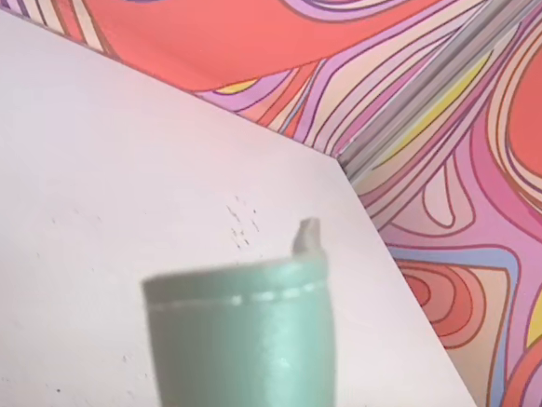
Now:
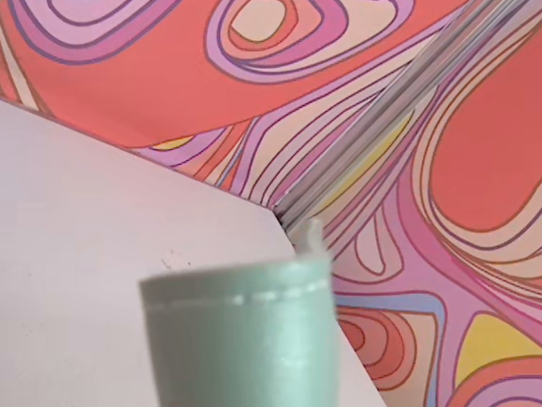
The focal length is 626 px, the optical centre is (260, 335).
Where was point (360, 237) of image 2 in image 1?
[429, 188]
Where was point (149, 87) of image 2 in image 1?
[215, 25]
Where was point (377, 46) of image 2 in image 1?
out of view
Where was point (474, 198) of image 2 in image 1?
out of view
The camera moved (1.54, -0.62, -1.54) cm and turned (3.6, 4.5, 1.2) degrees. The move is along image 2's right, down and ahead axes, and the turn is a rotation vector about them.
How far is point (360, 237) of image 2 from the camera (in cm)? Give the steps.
Match in image 1: (429, 188)
Lens distortion: small, but non-square pixels can throw off triangulation
Depth: about 89.8 cm
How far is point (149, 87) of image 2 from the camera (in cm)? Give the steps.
Match in image 1: (215, 25)
Lens distortion: small, but non-square pixels can throw off triangulation
Depth: about 66.7 cm
